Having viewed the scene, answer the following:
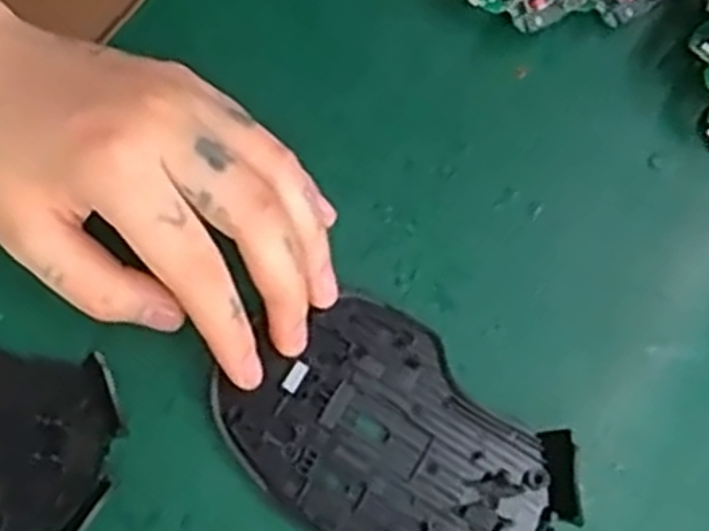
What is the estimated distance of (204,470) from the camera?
0.998 ft

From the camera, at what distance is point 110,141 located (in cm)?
27.4

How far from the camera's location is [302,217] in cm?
30.4

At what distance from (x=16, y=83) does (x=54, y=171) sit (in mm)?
36

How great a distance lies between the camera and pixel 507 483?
0.314 m

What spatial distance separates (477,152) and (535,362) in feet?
0.255

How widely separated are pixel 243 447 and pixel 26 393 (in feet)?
0.240

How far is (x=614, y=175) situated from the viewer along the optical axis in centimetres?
35.7

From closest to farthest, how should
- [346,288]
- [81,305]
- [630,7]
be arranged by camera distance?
[81,305] → [346,288] → [630,7]

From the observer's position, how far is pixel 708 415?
33.5 centimetres

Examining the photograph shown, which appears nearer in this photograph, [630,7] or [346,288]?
[346,288]

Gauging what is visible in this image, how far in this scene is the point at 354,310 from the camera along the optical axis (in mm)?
326

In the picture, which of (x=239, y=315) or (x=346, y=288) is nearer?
(x=239, y=315)

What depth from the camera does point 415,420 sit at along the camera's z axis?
12.48 inches

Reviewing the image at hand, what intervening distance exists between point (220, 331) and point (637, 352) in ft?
0.462

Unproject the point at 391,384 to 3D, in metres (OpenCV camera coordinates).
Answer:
(0.011, 0.039, 0.320)

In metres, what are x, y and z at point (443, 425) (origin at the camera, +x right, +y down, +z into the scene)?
(0.027, 0.051, 0.318)

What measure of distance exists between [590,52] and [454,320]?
4.83 inches

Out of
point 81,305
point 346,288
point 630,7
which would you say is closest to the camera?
point 81,305

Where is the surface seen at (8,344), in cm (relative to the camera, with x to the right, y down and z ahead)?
(-11.7, 2.7, 30.8)

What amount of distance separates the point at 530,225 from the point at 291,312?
96mm

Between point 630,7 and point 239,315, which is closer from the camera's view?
point 239,315

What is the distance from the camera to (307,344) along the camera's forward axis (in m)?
0.317
